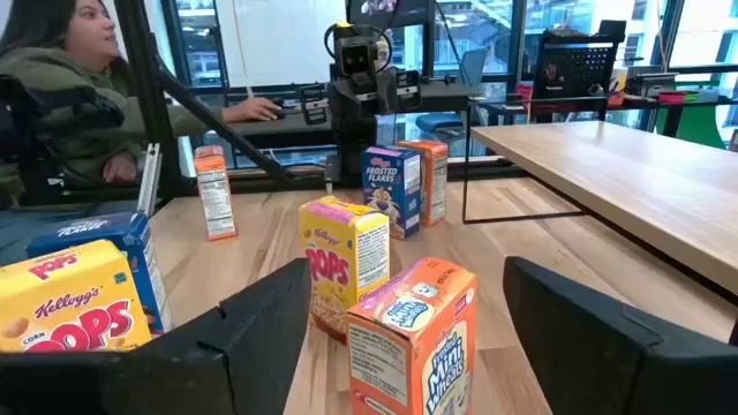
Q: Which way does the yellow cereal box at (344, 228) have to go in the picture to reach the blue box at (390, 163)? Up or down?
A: up
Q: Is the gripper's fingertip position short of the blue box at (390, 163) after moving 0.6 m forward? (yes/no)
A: No
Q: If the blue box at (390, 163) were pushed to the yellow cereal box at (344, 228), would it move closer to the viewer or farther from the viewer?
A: closer
